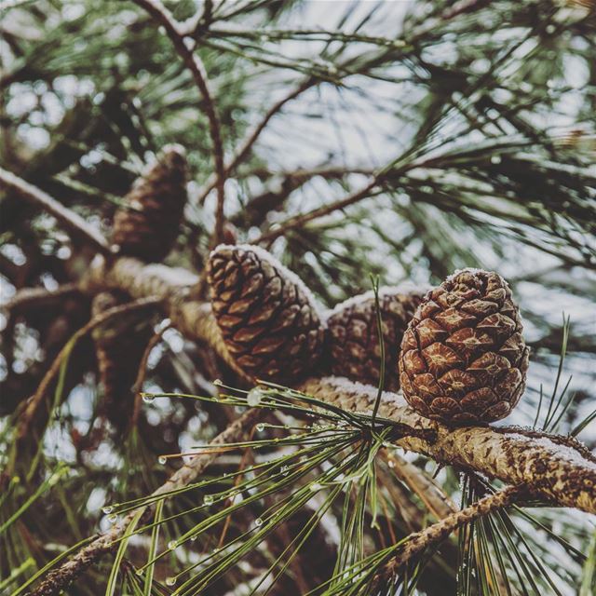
Operator: The pine tree branch @ (443, 531) and the surface at (431, 494): which is further from the camera?
Robot: The surface at (431, 494) lies farther out.
Operator: Next, the distance between the large pine cone @ (465, 351) and the pine tree branch @ (443, 531). No need to be exact.
Robot: Approximately 4 inches.
Operator: What's the distance to the surface at (335, 355) from the camera position? No need to be exact.
Robot: Estimated at 24 inches.
Operator: distance camera the large pine cone @ (465, 351)
No need to be exact.
Robot: Close to 19 inches.
Operator: Find the distance between the surface at (457, 285) and the camera. No need to be exact.
Robot: The surface at (457, 285) sits about 19 inches away.
Operator: i need the depth for the surface at (417, 354)
No need to be exact.
Robot: Maybe 19 inches.
